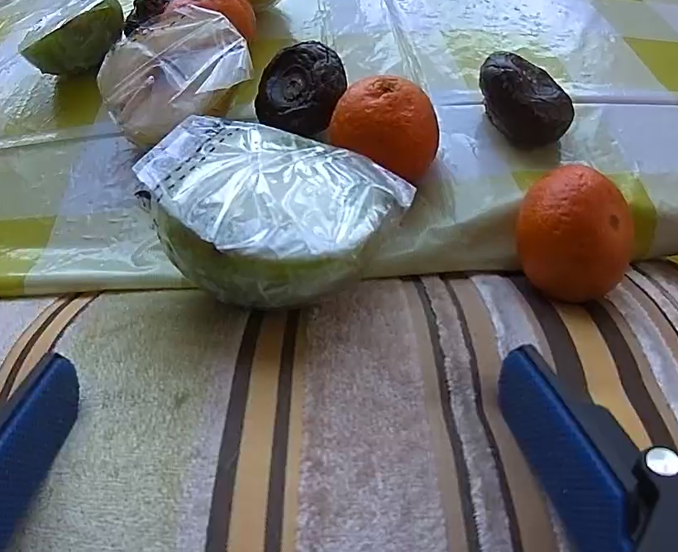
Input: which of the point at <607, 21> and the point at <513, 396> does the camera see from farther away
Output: The point at <607, 21>
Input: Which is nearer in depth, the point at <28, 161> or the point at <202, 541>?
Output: The point at <202, 541>
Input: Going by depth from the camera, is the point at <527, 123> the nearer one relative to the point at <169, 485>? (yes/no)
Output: No
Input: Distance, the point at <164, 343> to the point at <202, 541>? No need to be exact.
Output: About 2 inches
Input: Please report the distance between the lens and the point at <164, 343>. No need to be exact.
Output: About 5 inches
